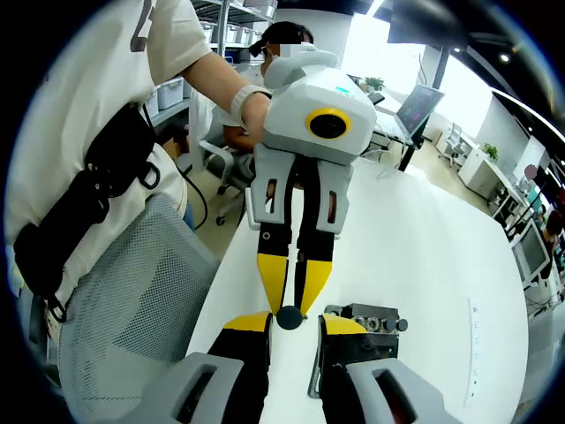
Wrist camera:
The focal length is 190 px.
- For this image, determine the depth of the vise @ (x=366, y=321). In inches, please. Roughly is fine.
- about 8 in
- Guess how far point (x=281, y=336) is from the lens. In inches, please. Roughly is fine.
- about 9 in
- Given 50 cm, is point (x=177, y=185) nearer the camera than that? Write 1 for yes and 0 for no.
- 1
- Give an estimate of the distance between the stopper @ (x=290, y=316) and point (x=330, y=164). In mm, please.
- about 120 mm
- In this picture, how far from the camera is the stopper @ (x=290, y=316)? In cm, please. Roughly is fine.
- about 12 cm
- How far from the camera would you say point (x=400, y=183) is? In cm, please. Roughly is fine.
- about 53 cm
